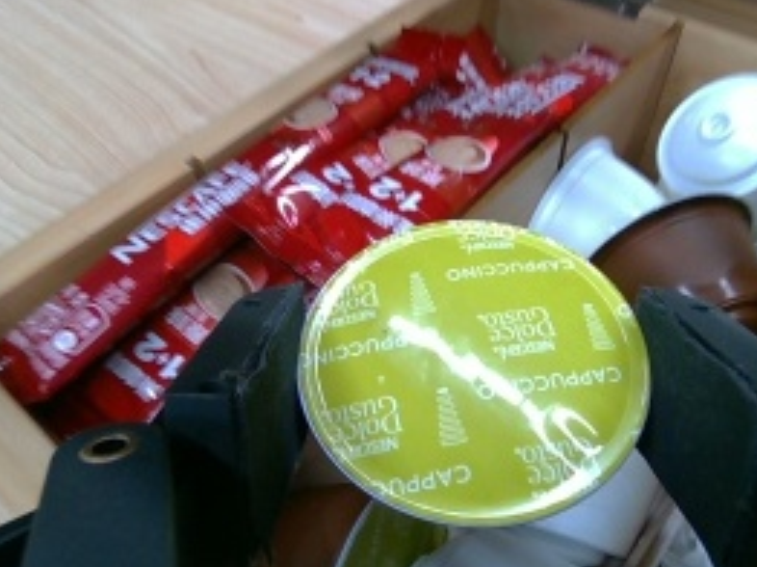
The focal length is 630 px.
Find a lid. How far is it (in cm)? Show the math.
Location: (475, 357)
Edge pixels: (301, 373), (648, 373)
Apparent span = 648 − 301 = 347 px
True span ≈ 4.9 cm
Depth = focal length × true span / apparent span = 630 × 4.9 / 347 = 8.9 cm
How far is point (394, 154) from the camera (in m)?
0.164
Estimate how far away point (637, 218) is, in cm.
15.7
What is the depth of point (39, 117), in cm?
30.5
